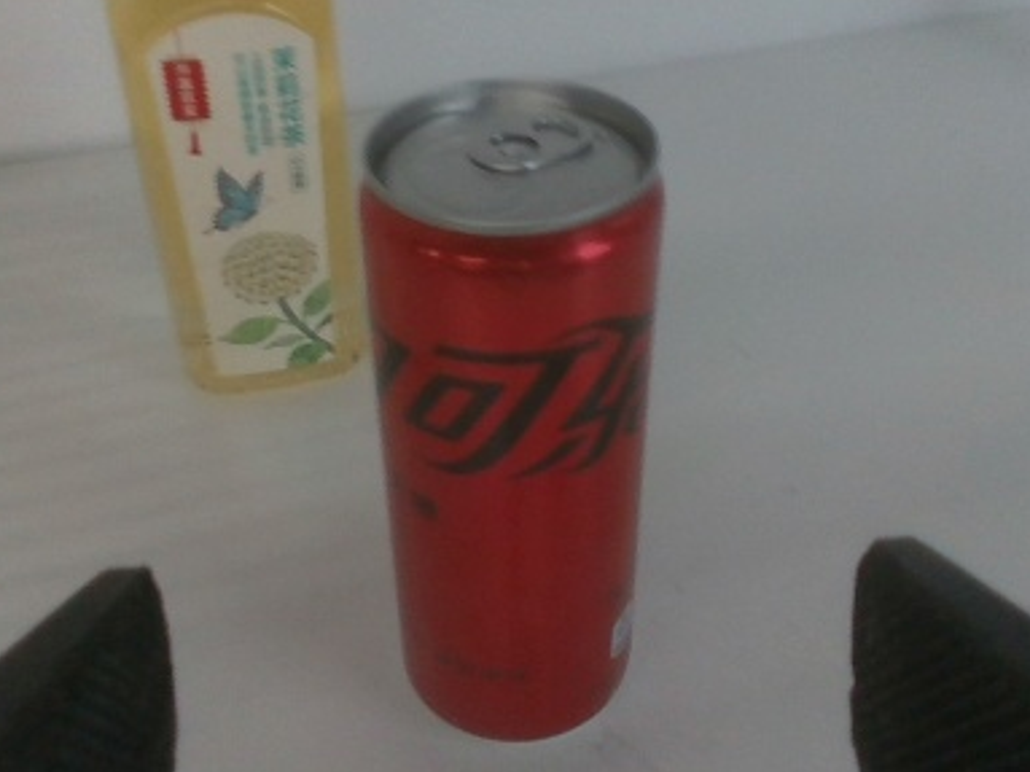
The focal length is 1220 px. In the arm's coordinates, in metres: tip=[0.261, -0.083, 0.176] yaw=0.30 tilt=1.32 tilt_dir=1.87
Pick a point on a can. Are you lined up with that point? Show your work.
Can: pixel (515, 386)
Spot straight below the gripper: below the image
Error right in the image ≈ 0.003 m
Error up in the image ≈ 0.093 m
Image right, in the arm's axes = (cos(yaw), sin(yaw)) = (cos(0.30), sin(0.30)) = (0.955, 0.296)
Image up, in the arm's axes = (-sin(yaw), cos(yaw)) = (-0.296, 0.955)
Move = error right * image right + error up * image up = 0.003 * (0.955, 0.296) + 0.093 * (-0.296, 0.955) = (-0.025, 0.090) m
New position = tip + move = (0.261, -0.083) + (-0.025, 0.090) = (0.236, 0.007) m
Distance to move = sqrt((-0.025)^2 + 0.090^2) = 0.093 m
Lined up (within 0.02 m)? 0.093 >= 0.02, so no
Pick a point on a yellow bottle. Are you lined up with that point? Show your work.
Yellow bottle: pixel (238, 143)
Spot straight below the gripper: below the image
Error right in the image ≈ -0.071 m
Error up in the image ≈ 0.228 m
Image right, in the arm's axes = (cos(yaw), sin(yaw)) = (cos(0.30), sin(0.30)) = (0.955, 0.296)
Image up, in the arm's axes = (-sin(yaw), cos(yaw)) = (-0.296, 0.955)
Move = error right * image right + error up * image up = -0.071 * (0.955, 0.296) + 0.228 * (-0.296, 0.955) = (-0.135, 0.197) m
New position = tip + move = (0.261, -0.083) + (-0.135, 0.197) = (0.126, 0.114) m
Distance to move = sqrt((-0.135)^2 + 0.197^2) = 0.239 m
Lined up (within 0.02 m)? 0.239 >= 0.02, so no
